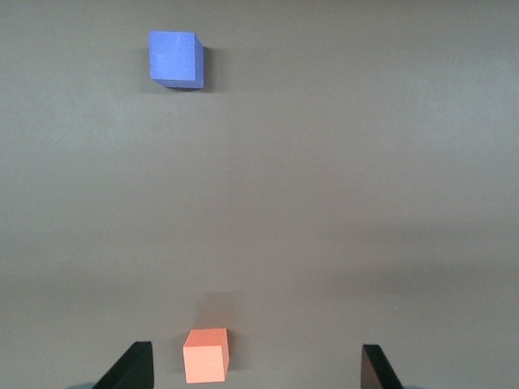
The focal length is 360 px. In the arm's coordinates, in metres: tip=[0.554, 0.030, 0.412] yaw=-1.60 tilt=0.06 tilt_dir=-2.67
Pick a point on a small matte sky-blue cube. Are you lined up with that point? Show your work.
Small matte sky-blue cube: at (176, 52)
Spot straight below the gripper: (267, 216)
Error right in the image ≈ -0.115 m
Error up in the image ≈ 0.230 m
Image right, in the arm's axes = (cos(yaw), sin(yaw)) = (cos(-1.60), sin(-1.60)) = (-0.029, -1.000)
Image up, in the arm's axes = (-sin(yaw), cos(yaw)) = (1.000, -0.029)
Move = error right × image right + error up × image up = -0.115 × (-0.029, -1.000) + 0.230 × (1.000, -0.029) = (0.233, 0.108) m
Goal = tip + move = (0.554, 0.030) + (0.233, 0.108) = (0.787, 0.138) m
Length of the move = √(0.233² + 0.108²) = 0.257 m
Lined up (within 0.02 m)? 0.257 ≥ 0.02, so no
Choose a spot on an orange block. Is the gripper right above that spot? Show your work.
Orange block: at (206, 344)
Spot straight below the gripper: (267, 216)
Error right in the image ≈ -0.099 m
Error up in the image ≈ -0.197 m
Image right, in the arm's axes = (cos(yaw), sin(yaw)) = (cos(-1.60), sin(-1.60)) = (-0.029, -1.000)
Image up, in the arm's axes = (-sin(yaw), cos(yaw)) = (1.000, -0.029)
Move = error right × image right + error up × image up = -0.099 × (-0.029, -1.000) + (-0.197) × (1.000, -0.029) = (-0.194, 0.105) m
Goal = tip + move = (0.554, 0.030) + (-0.194, 0.105) = (0.360, 0.135) m
Length of the move = √((-0.194)² + 0.105²) = 0.221 m
Lined up (within 0.02 m)? 0.221 ≥ 0.02, so no
